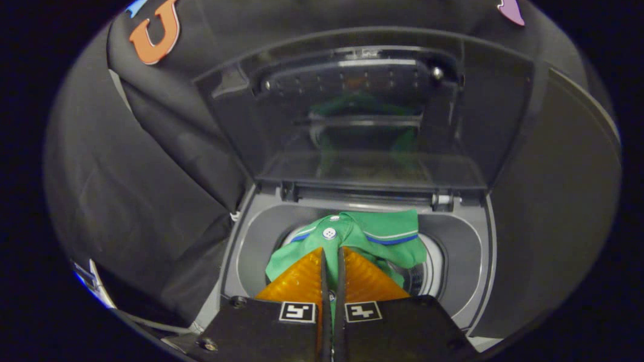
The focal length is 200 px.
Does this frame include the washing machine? Yes
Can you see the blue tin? No
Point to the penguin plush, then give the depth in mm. Not in this picture
